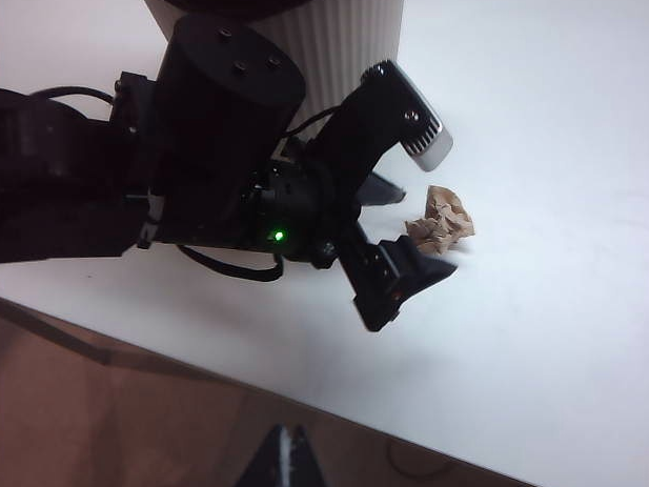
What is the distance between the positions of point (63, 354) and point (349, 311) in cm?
111.2

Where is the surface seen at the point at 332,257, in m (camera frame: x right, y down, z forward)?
(0.005, 0.008, 0.293)

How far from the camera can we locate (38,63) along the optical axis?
603 millimetres

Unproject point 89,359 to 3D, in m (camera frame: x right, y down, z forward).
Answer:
(-0.593, 0.293, 1.224)

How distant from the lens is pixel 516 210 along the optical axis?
1.432 feet

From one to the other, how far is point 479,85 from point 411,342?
0.950 ft

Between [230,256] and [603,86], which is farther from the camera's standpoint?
[603,86]

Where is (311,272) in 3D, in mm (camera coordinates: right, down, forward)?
(-11, 27, 432)

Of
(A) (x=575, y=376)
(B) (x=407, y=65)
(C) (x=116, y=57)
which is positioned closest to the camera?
(A) (x=575, y=376)

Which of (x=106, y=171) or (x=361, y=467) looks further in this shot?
(x=361, y=467)

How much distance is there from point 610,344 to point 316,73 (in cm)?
31.0

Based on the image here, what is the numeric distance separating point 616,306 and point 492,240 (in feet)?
0.359

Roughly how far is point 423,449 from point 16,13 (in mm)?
745

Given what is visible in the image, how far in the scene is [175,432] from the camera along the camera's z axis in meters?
1.129

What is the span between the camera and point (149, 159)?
0.685ft

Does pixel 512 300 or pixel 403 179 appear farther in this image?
pixel 403 179

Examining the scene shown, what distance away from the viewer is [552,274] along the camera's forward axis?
15.99 inches

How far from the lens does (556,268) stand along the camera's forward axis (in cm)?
40.8

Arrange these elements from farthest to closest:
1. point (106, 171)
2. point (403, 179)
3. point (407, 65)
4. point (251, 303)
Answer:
point (407, 65) > point (403, 179) > point (251, 303) > point (106, 171)

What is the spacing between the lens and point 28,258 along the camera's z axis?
216 millimetres

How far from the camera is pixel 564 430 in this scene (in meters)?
0.351

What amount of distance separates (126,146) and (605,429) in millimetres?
368

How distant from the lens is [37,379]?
48.18 inches
